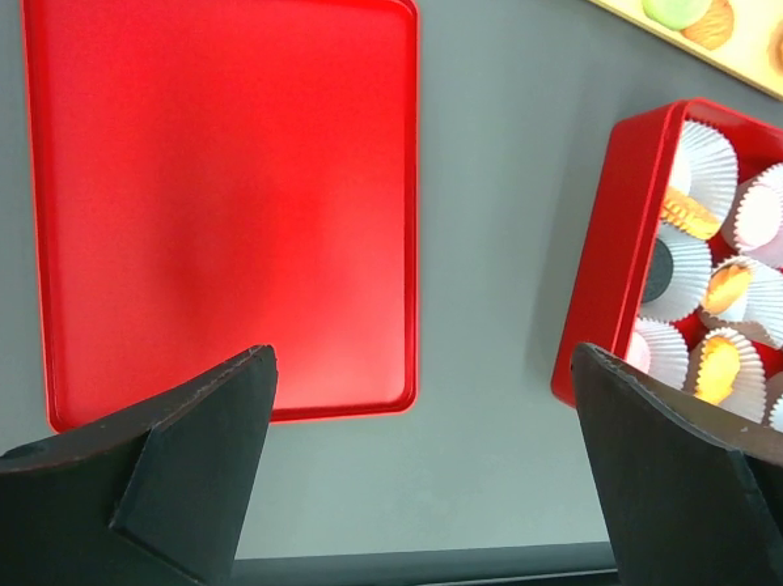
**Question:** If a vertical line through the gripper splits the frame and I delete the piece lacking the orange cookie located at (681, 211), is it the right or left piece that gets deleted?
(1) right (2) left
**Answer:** (2) left

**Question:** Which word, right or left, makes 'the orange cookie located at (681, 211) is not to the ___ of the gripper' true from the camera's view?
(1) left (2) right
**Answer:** (1) left

